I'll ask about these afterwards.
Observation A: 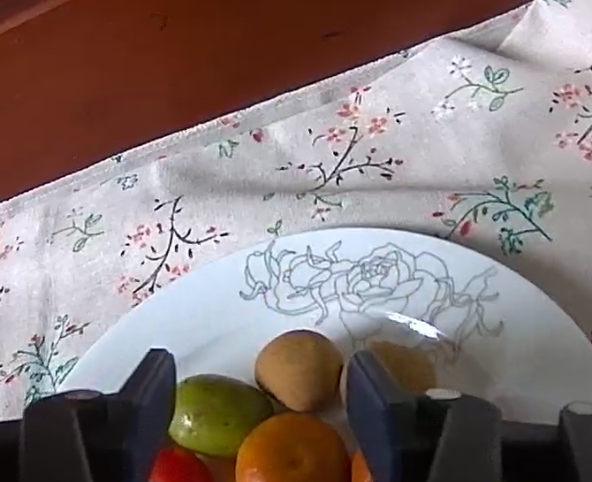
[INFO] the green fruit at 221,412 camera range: 20 cm
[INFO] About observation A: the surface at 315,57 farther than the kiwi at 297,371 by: 10 cm
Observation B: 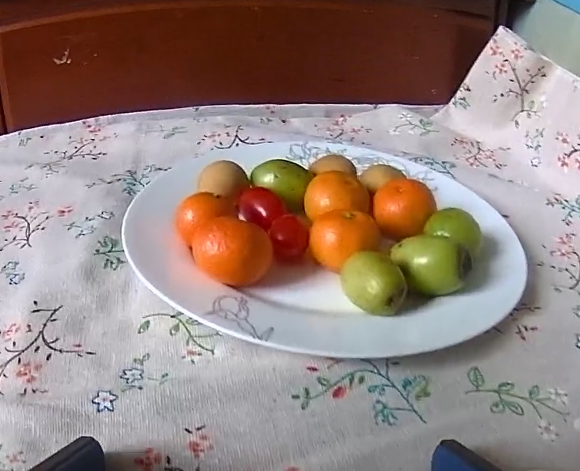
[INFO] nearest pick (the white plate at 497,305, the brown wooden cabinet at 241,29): The white plate
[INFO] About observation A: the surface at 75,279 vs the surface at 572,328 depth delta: 10 cm
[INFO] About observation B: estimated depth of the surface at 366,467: 14 cm
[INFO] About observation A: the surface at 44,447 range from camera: 8 cm
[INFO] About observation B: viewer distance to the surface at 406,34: 40 cm
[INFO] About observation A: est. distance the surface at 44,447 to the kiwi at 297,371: 13 cm
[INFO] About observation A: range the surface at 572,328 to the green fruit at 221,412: 11 cm
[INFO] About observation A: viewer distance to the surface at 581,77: 27 cm
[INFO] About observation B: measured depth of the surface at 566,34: 34 cm
